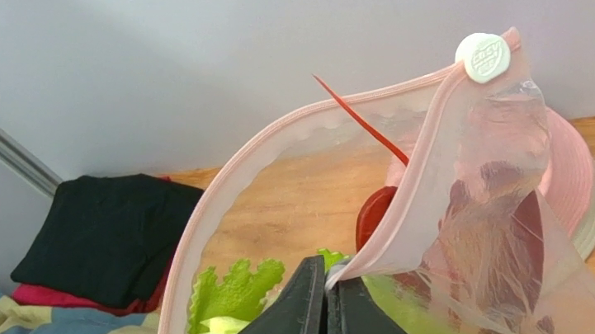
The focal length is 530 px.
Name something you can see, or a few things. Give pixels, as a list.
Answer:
- red lobster [380,214]
- pink zipper [243,155]

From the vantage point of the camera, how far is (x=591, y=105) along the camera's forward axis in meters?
0.647

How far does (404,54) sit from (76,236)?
1.911ft

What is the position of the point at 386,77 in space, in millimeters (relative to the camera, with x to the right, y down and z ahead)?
(113, -112, 678)

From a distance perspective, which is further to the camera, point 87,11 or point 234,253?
point 234,253

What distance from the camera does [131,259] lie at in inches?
30.61

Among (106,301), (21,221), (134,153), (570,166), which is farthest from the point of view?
(21,221)

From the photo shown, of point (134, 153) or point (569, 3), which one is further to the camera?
point (134, 153)

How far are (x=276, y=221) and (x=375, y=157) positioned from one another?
0.169 metres

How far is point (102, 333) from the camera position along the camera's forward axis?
58.8 cm

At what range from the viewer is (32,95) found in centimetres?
84.4

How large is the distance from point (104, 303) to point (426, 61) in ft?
1.791

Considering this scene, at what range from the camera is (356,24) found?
2.058ft

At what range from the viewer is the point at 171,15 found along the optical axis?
67.1 centimetres

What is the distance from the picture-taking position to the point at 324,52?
667mm

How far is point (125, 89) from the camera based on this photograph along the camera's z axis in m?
0.791

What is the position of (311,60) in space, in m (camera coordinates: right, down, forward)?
(0.019, -0.132, 0.683)

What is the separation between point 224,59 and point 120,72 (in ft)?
0.533
